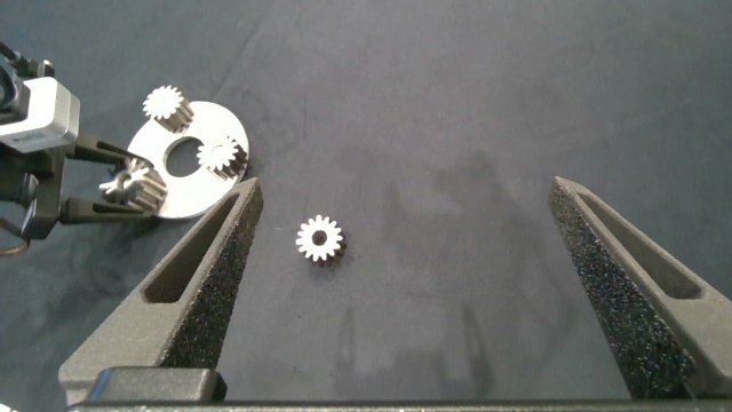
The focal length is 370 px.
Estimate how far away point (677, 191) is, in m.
0.348
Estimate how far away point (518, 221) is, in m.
0.352
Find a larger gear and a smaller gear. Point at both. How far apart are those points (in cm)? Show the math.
Larger gear: pixel (135, 189), depth ≈ 35.0 cm
Smaller gear: pixel (321, 240), depth ≈ 35.4 cm
Gap across the image ≈ 18.4 cm
Depth gap = 35.4 - 35.0 = 0.4 cm
Distance = √(gap across the image² + depth gap²) = √(18.4² + 0.4²) = 18.4 cm
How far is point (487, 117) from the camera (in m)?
0.392
